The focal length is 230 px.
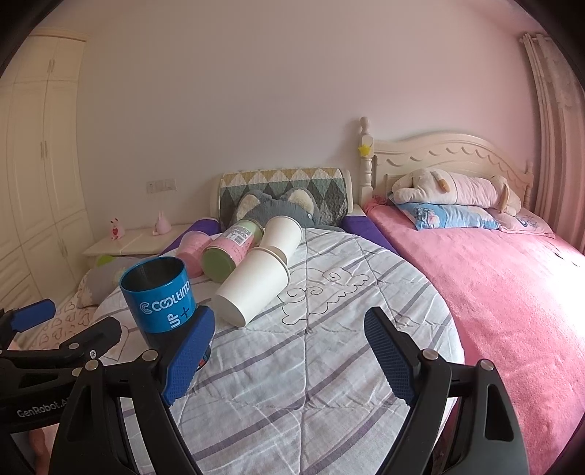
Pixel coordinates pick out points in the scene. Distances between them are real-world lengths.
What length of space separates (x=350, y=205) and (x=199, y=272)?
0.913 metres

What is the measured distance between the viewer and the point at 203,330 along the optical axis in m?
0.095

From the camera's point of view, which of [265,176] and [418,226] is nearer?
[418,226]

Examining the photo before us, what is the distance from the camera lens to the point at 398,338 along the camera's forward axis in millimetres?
79

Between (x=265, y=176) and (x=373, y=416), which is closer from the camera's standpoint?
(x=373, y=416)

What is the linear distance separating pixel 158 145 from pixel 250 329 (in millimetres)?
1470

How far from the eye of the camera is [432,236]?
0.805 meters

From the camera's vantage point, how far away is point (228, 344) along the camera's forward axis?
23.3 centimetres

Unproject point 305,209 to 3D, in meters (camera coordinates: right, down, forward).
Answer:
(0.080, -0.190, 1.027)

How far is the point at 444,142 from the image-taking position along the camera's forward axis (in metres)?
1.054

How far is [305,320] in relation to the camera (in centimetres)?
26.4

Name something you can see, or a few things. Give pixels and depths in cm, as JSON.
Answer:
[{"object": "paper cup", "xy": [252, 291], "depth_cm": 25.5}]

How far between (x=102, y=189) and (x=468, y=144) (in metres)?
2.750

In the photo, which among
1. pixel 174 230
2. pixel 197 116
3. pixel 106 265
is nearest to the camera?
pixel 106 265

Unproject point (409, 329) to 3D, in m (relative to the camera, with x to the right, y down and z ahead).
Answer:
(0.144, 0.093, 0.228)

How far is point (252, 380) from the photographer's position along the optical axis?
189 millimetres

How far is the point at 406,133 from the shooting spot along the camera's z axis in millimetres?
1100

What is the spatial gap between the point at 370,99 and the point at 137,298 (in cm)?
140.9
